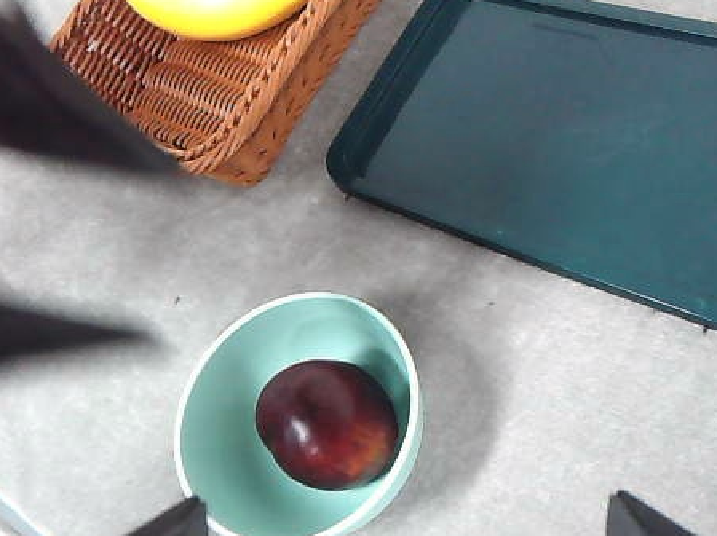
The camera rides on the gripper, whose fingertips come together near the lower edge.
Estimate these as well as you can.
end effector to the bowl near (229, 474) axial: 184 mm
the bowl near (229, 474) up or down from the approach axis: down
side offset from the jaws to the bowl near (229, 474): 83 mm to the left
